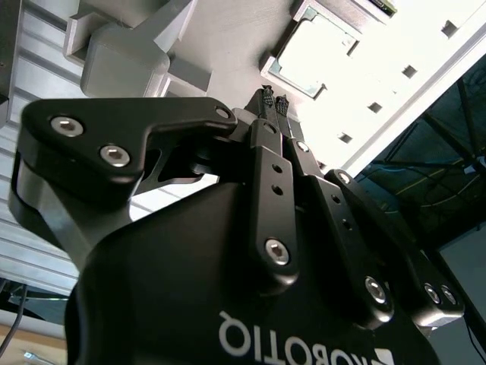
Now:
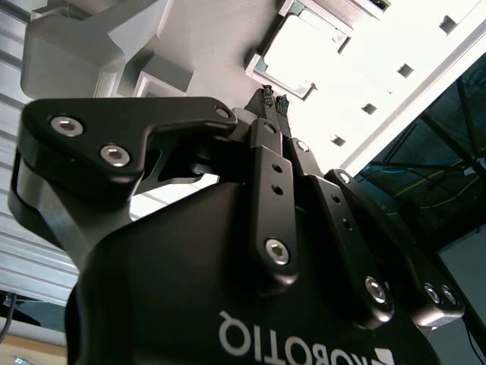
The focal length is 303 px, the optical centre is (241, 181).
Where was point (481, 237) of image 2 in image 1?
[481, 235]
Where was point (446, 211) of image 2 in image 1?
[446, 209]
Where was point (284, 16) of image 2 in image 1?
[298, 21]
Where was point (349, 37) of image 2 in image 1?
[358, 41]
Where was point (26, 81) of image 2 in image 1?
[86, 82]
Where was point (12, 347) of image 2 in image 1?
[21, 342]
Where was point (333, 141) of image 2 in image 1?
[340, 138]
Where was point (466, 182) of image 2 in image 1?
[466, 181]
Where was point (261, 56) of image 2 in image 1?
[276, 58]
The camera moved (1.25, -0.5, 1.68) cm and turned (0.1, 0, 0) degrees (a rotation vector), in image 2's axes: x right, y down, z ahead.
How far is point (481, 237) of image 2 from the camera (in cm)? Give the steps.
Same point in image 1: (481, 235)
Lens distortion: small
Corrected for the turn = (481, 235) rotated by (-0.1, 0, 0) degrees = (481, 236)
Shift in y = 236 − 237 = -1 px, too small to triangulate
Depth by eye ≈ 105.9 cm
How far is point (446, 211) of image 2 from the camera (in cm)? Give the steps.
Same point in image 1: (446, 209)
Lens distortion: small
Corrected for the turn = (446, 209) rotated by (-0.1, 0, 0) degrees = (446, 210)
Shift in y = 210 − 211 = -1 px, too small to triangulate
Depth by eye ≈ 144.8 cm
